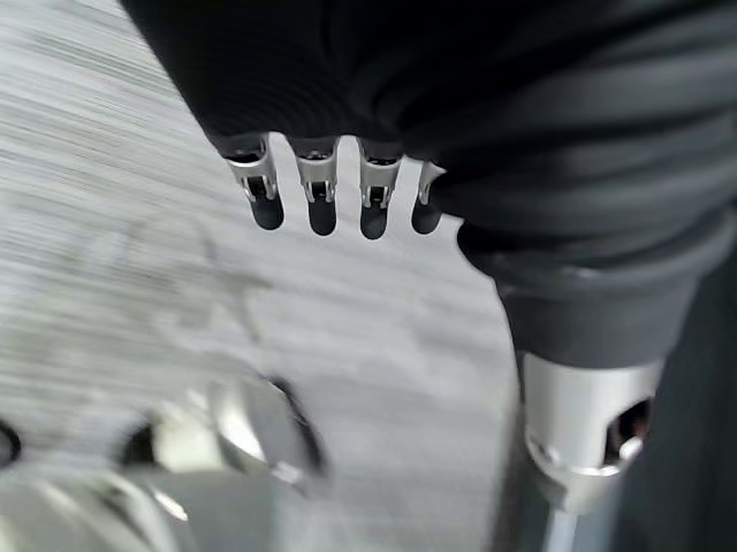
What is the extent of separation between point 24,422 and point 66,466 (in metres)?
0.074

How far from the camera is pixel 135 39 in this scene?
479 mm

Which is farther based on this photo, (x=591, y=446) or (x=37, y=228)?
(x=37, y=228)

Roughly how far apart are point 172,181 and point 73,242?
0.142m

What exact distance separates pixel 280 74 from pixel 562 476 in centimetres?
11.7

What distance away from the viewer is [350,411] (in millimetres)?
554

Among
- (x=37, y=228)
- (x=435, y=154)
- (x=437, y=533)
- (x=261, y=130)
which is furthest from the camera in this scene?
(x=437, y=533)

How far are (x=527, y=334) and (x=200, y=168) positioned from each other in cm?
53.1

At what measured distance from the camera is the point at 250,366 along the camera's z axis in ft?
1.683

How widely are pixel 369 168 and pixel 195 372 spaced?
0.434m

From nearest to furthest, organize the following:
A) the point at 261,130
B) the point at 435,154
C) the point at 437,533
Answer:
the point at 435,154, the point at 261,130, the point at 437,533

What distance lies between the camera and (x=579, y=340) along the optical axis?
0.074 m

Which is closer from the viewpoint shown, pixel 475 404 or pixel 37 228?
pixel 37 228

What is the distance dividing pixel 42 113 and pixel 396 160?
1.764 ft

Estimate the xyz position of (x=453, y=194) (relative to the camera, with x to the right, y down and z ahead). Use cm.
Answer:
(1.5, -2.0, 7.2)

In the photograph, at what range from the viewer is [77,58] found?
1.512ft

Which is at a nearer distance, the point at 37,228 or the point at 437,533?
the point at 37,228

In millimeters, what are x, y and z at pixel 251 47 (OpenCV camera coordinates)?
(-23, -46, 67)

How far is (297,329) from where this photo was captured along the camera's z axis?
1.749 ft

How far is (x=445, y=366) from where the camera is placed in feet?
1.964

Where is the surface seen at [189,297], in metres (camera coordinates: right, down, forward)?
(-0.255, 0.001, 0.493)

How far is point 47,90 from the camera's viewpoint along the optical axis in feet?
1.481

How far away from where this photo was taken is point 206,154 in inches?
19.63
